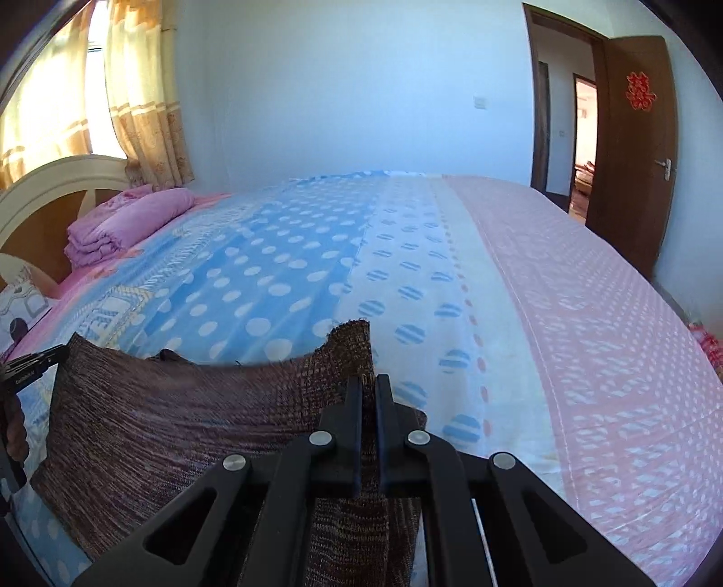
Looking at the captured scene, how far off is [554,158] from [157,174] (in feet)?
14.209

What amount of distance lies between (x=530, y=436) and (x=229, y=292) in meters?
0.431

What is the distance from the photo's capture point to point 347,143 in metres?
1.754

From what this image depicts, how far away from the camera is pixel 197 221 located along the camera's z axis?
784 millimetres

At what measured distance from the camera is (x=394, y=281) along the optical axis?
36.7cm

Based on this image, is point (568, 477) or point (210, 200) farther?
point (210, 200)

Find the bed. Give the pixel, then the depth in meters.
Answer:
[565, 316], 0.286 meters

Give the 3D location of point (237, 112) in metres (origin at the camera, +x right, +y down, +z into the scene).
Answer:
(-1.011, -1.582, 1.615)

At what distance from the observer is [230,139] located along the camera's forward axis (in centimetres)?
175.8

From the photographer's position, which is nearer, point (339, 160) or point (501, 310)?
point (501, 310)

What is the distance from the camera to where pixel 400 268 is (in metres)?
0.396

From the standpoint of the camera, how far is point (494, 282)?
0.354 metres

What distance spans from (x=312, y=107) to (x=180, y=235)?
1565mm

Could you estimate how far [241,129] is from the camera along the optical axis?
67.40 inches

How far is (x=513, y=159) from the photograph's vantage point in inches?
64.72

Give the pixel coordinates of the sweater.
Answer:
(181,416)

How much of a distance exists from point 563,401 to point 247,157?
94.58 inches

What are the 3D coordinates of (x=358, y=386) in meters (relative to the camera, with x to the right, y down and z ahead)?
(-0.003, 0.032, 0.113)

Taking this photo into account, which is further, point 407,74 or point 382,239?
point 407,74
